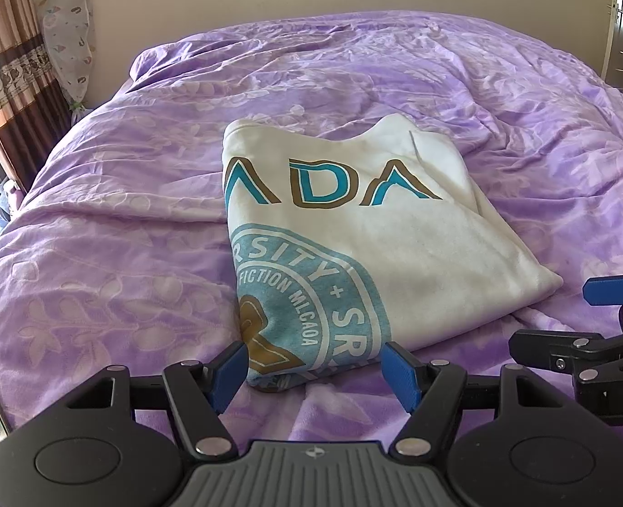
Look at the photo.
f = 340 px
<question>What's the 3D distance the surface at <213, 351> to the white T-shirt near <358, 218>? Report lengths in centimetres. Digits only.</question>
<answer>15.5</answer>
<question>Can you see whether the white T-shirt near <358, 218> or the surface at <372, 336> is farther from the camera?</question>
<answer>white T-shirt near <358, 218></answer>
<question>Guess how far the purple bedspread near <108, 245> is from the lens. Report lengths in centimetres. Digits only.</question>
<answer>24.9</answer>
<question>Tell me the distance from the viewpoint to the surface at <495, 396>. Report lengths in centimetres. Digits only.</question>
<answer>8.1</answer>
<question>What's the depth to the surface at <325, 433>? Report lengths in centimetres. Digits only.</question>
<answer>15.7</answer>
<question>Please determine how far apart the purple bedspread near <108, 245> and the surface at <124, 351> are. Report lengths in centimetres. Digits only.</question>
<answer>11.0</answer>
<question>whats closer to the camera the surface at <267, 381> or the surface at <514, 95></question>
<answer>surface at <267, 381></answer>
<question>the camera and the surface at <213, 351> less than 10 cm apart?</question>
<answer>No</answer>
